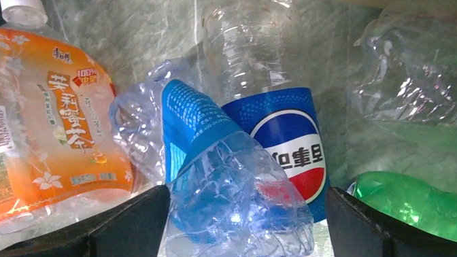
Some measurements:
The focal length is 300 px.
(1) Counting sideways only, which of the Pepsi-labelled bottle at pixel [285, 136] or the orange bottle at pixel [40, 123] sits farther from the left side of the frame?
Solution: the Pepsi-labelled bottle
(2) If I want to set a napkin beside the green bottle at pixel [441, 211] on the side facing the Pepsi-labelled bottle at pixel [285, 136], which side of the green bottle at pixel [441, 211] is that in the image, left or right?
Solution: left
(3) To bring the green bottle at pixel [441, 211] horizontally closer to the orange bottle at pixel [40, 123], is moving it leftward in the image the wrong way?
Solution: no
